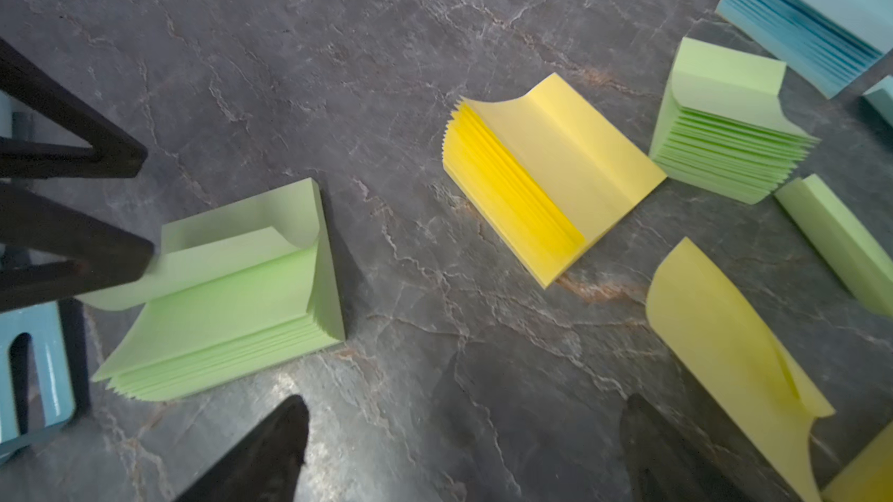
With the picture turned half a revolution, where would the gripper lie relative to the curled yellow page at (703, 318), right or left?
Right.
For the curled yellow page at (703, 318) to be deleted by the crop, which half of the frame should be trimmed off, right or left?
Right.
